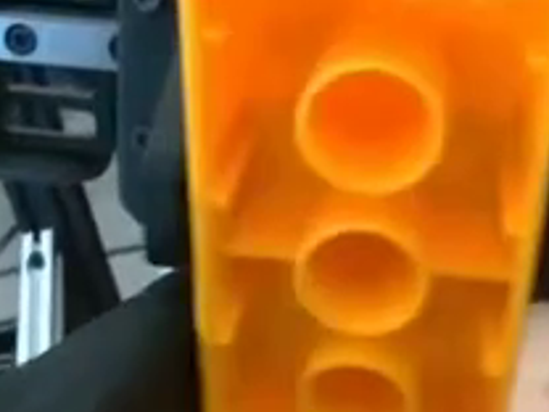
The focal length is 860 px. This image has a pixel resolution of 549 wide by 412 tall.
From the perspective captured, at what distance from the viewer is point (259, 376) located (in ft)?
0.303

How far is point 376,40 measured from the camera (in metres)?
0.073

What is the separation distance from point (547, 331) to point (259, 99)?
0.446 meters

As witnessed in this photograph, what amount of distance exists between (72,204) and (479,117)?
481 millimetres

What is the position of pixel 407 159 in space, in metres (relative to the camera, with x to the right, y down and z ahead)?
(0.012, -0.004, 0.076)

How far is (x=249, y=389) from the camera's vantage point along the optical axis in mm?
93

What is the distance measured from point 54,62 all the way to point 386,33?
4.33 inches

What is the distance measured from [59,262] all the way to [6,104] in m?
0.366

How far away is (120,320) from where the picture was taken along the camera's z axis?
8.7 cm

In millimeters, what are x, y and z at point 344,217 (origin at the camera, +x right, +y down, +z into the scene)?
(7, 1, 80)

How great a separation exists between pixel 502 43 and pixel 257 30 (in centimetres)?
2.1

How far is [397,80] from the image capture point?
0.072 metres

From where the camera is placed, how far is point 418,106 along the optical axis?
0.076 meters

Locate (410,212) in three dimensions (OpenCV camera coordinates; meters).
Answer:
(0.013, 0.001, 0.081)

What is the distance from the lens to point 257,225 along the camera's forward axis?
3.33 inches

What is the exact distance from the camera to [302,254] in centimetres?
8.2

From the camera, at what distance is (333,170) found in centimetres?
7.7
